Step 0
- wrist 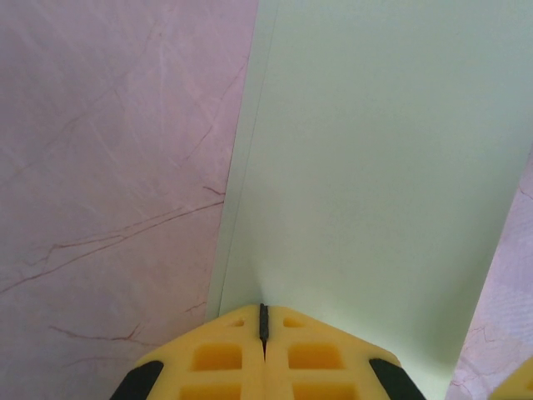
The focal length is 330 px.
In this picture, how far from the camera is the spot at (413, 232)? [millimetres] ~124 mm
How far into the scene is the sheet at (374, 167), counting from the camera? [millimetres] ~102 mm
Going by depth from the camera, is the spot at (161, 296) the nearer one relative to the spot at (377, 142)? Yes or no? Yes
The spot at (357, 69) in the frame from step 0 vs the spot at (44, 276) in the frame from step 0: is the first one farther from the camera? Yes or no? Yes
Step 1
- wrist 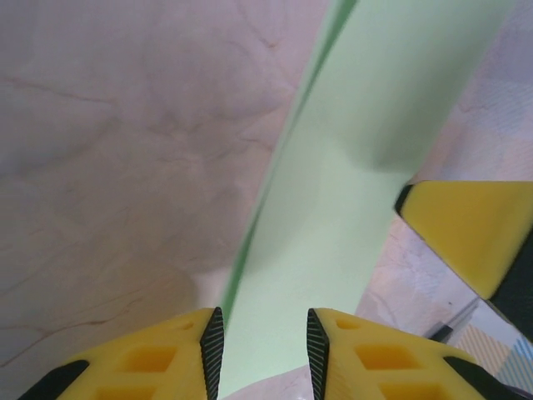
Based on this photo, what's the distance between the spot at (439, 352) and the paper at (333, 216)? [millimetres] ~68 mm
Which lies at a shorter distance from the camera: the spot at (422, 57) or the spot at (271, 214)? The spot at (271, 214)
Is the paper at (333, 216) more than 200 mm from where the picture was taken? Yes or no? No
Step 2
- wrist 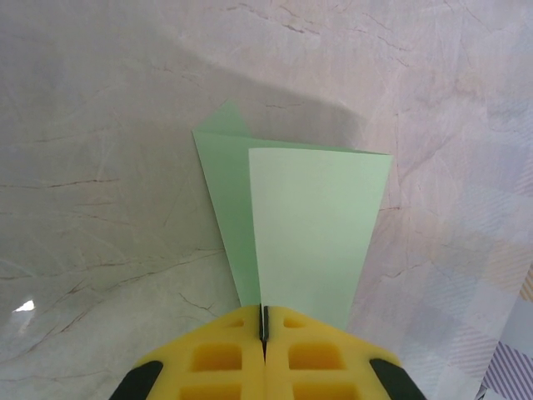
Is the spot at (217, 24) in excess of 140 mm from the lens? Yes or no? No
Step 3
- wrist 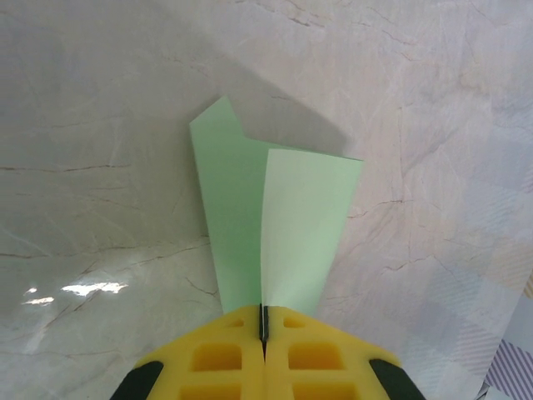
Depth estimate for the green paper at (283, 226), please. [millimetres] ~142 mm
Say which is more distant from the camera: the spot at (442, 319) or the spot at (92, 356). The spot at (442, 319)
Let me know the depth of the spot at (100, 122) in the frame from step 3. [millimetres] ~89 mm
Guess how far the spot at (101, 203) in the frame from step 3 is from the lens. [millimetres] ~95 mm
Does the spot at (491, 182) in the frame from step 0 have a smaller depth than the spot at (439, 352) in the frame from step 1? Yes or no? No
